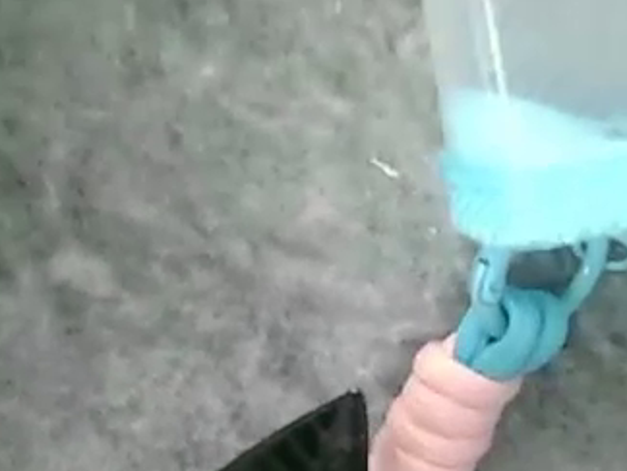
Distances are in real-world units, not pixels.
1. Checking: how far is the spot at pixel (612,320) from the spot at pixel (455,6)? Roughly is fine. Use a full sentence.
The direct distance between the spot at pixel (612,320) and the spot at pixel (455,6) works out to 5 cm.
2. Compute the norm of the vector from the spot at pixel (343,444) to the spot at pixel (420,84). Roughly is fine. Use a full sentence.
The Euclidean distance from the spot at pixel (343,444) to the spot at pixel (420,84) measures 5 cm.
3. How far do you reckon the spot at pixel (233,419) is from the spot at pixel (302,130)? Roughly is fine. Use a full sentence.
Going straight from the spot at pixel (233,419) to the spot at pixel (302,130) covers 5 cm.
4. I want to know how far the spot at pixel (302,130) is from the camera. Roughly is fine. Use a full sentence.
The spot at pixel (302,130) sits 12 cm from the camera.
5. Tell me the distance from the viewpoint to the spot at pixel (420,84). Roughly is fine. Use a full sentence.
The camera's distance to the spot at pixel (420,84) comes out to 12 cm.
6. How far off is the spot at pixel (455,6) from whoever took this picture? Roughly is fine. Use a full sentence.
From the lens, the spot at pixel (455,6) is about 12 cm away.
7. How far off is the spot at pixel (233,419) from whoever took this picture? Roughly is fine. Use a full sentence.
The spot at pixel (233,419) has a depth from the camera of 14 cm.
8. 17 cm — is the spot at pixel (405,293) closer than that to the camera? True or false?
true
